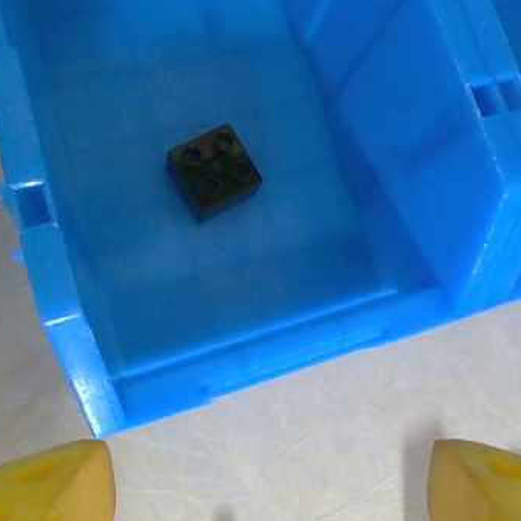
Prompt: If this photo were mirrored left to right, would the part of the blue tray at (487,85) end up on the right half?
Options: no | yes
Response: no

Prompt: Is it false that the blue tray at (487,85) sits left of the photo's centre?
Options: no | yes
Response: yes

